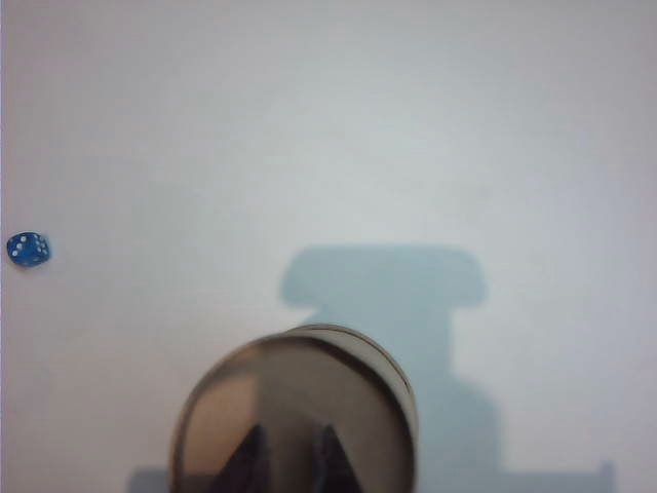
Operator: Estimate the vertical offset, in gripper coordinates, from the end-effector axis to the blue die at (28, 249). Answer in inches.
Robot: It's 1.0 inches down in the gripper's frame.
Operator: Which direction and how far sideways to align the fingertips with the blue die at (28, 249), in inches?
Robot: About 4.9 inches to the left, I think.
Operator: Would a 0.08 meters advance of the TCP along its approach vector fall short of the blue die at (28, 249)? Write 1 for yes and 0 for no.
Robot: 1
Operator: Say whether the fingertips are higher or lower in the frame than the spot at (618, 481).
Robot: The fingertips are higher in the frame.
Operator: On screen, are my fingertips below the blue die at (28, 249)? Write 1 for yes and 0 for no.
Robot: 1.
